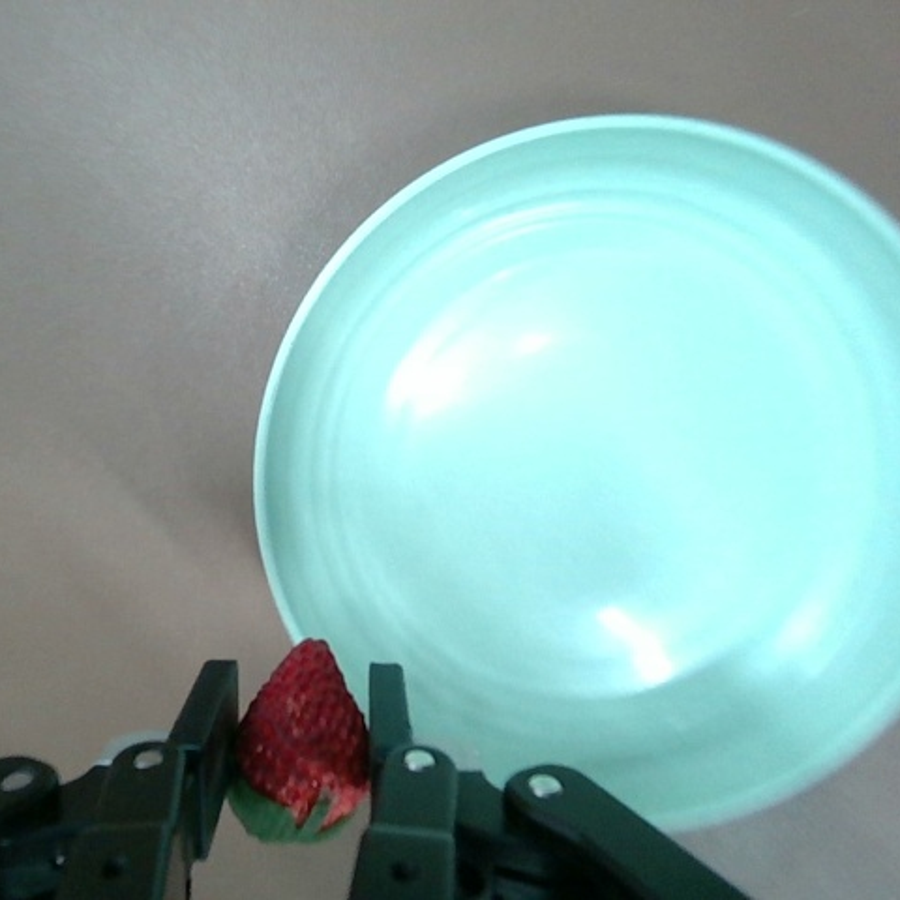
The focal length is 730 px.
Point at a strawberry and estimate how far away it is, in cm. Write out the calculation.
Pixel: (300, 745)
Edges: (299, 644), (299, 840)
Size in the image = 840 - 644 = 196 px
Physical size ≈ 3.9 cm
Depth = focal length · physical size / size in the image = 730 · 3.9 / 196 = 14.5 cm
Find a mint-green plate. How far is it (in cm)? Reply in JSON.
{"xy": [600, 422], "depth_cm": 22.0}
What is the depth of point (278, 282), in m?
0.228
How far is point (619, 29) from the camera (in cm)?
21.6
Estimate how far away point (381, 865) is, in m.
0.086
